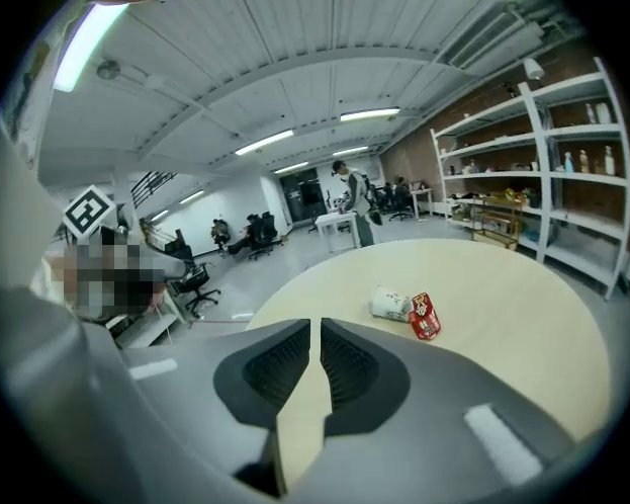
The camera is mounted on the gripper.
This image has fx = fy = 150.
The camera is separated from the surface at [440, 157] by 209.8 cm.
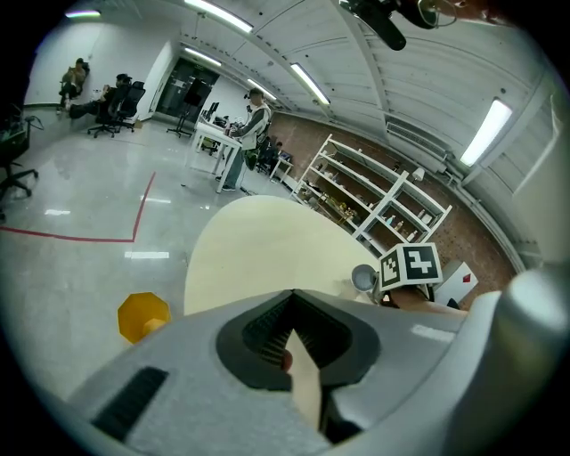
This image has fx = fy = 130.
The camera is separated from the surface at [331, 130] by 361.1 cm.
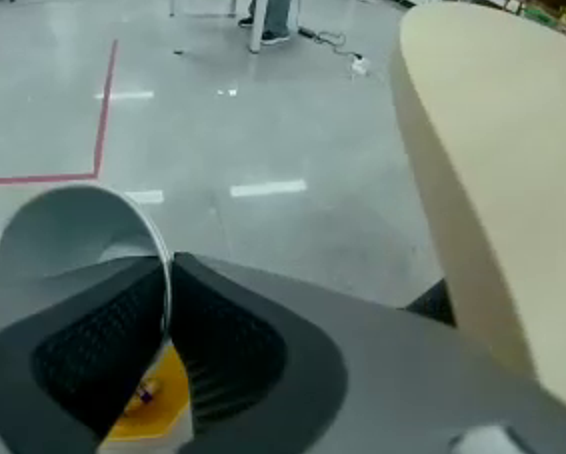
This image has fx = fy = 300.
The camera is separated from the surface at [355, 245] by 103.4 cm.
